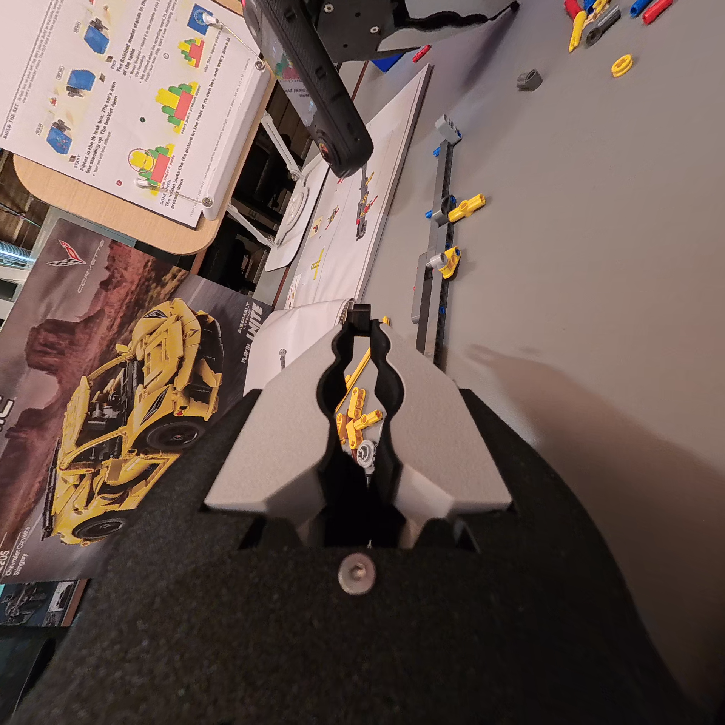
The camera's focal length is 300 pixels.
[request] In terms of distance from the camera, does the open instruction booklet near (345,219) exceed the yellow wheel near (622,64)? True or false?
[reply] true
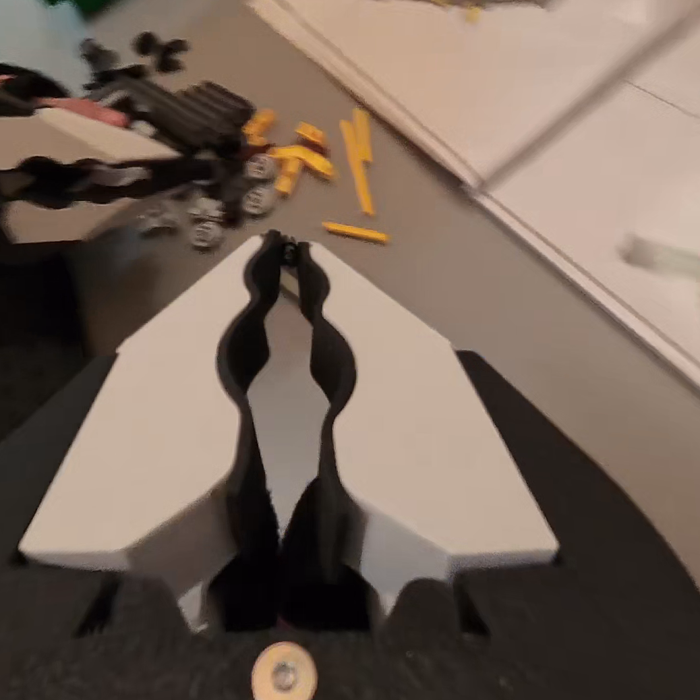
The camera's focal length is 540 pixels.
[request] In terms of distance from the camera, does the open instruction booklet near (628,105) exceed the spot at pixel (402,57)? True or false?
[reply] false
